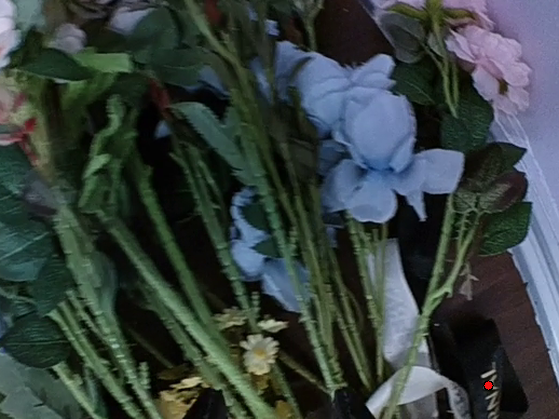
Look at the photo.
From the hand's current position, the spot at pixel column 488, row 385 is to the right.
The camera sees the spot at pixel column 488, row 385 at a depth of 15.9 cm.
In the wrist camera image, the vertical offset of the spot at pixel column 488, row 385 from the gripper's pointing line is 6.4 cm down.
